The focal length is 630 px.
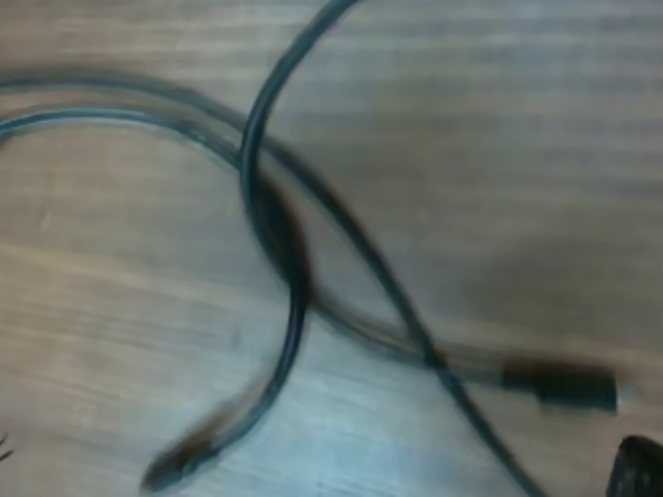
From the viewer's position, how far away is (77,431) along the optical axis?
0.24m

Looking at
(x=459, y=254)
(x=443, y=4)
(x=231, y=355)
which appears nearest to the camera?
(x=443, y=4)

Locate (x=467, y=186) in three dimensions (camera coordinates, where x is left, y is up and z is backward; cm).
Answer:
(-4.2, 1.9, -19.7)

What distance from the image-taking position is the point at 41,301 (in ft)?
0.75

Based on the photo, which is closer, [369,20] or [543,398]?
[369,20]

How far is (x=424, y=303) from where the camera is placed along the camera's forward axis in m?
0.21

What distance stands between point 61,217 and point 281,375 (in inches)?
3.73

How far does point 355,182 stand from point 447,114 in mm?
35

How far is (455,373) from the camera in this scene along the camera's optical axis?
21.6cm

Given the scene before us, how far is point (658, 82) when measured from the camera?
181 millimetres

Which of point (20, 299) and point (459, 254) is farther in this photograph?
point (20, 299)

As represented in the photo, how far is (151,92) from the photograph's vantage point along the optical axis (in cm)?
19.9

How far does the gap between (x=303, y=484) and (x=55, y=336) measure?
10.7 cm

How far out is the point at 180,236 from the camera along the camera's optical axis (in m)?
0.21

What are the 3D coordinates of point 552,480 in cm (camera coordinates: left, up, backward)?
(-7.7, -8.1, -22.4)

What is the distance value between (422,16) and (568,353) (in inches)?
4.58

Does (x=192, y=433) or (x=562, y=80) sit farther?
(x=192, y=433)

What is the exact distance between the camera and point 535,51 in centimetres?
18.3

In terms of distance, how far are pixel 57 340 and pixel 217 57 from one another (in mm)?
121

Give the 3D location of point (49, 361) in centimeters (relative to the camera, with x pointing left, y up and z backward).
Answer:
(10.7, -4.3, -23.5)

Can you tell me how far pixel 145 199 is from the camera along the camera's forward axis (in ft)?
0.69

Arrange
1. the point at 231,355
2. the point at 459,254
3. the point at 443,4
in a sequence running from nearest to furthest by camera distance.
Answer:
the point at 443,4
the point at 459,254
the point at 231,355

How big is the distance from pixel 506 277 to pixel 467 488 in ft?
0.27
